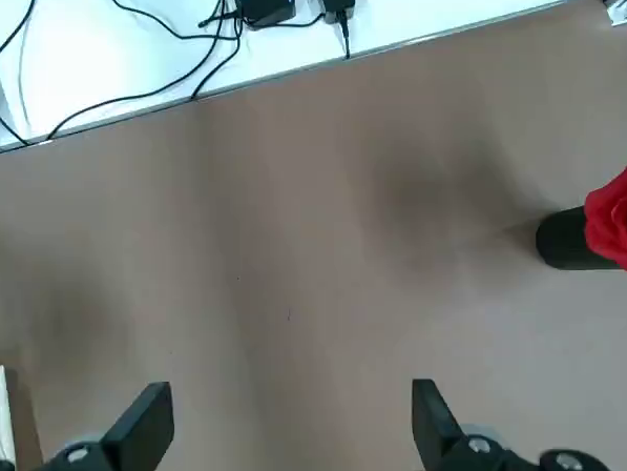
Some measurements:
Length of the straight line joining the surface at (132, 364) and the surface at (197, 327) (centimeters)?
about 11.6 centimeters

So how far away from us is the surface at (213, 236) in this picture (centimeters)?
about 65.4 centimeters

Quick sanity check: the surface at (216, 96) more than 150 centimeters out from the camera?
no

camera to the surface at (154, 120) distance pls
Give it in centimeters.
about 67.4 centimeters

